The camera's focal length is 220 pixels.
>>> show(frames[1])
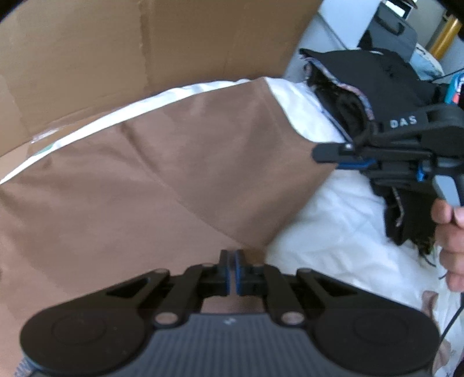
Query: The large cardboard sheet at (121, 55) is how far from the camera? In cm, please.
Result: 19 cm, roughly.
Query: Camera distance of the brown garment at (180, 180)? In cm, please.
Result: It's 19 cm away.
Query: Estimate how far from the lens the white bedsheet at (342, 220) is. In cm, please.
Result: Roughly 20 cm from the viewpoint.
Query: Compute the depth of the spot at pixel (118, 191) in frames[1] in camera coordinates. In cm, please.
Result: Roughly 18 cm.
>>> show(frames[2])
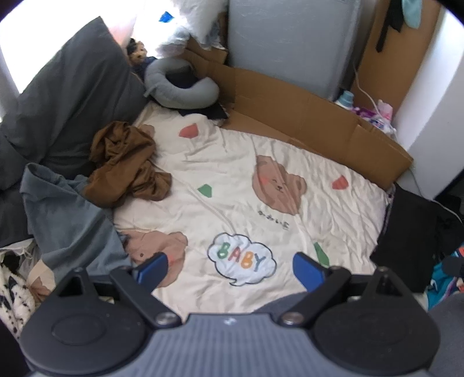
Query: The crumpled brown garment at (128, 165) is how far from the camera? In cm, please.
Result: It's about 49 cm away.
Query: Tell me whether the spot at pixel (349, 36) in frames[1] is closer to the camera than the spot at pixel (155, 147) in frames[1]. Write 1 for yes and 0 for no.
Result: 0
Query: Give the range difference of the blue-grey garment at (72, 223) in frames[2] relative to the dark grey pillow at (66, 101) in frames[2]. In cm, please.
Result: It's 7 cm deeper.
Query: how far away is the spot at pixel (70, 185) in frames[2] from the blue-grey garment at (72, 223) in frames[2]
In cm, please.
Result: The distance is about 10 cm.
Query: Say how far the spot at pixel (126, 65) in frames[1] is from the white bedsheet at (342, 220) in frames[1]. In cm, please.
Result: Just about 31 cm.
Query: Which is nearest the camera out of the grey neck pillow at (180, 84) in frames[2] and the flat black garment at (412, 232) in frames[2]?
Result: It's the flat black garment.
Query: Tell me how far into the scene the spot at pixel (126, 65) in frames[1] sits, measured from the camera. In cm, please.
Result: 20 cm.
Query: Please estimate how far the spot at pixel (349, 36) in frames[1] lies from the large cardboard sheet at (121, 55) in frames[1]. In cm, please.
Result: The distance is about 38 cm.
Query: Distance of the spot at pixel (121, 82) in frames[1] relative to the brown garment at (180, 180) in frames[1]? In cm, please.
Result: About 17 cm.
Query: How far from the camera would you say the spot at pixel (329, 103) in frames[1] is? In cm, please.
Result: The depth is 27 cm.
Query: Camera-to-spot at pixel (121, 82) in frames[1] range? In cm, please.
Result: It's about 22 cm away.
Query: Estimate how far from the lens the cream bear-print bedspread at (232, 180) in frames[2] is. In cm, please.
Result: Roughly 54 cm from the viewpoint.
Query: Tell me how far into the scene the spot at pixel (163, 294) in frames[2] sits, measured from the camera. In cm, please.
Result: The camera is 42 cm from the spot at pixel (163, 294) in frames[2].
